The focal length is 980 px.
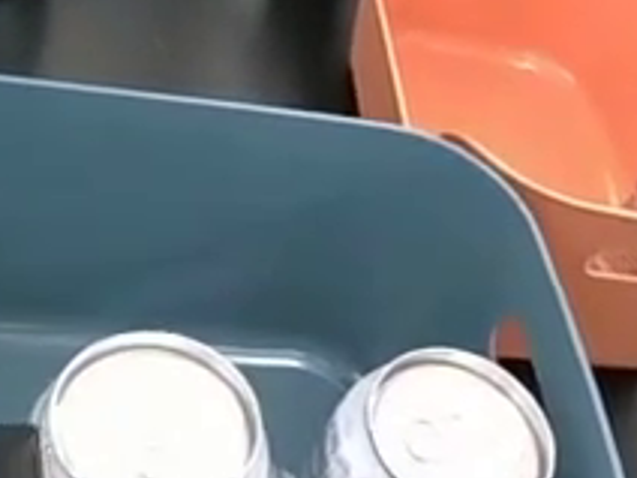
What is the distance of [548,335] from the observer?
33.1 centimetres

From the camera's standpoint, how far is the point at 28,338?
38.6cm

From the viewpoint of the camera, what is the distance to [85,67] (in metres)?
0.53

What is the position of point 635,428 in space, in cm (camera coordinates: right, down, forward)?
(14.7, 8.9, 46.0)

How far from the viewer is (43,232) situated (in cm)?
36.1

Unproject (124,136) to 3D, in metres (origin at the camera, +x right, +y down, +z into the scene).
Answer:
(-0.068, -0.035, 0.341)

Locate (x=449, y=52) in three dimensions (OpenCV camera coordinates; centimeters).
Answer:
(7.9, -11.4, 61.9)

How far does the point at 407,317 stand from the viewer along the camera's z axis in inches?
15.53

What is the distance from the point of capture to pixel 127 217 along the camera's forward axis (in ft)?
1.19

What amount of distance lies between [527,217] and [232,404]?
14.3 centimetres

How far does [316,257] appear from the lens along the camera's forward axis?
0.39 m

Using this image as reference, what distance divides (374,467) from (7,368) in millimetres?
179

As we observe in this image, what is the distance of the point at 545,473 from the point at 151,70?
0.35 meters

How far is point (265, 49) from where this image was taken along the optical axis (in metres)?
0.58

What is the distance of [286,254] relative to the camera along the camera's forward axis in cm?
38.5
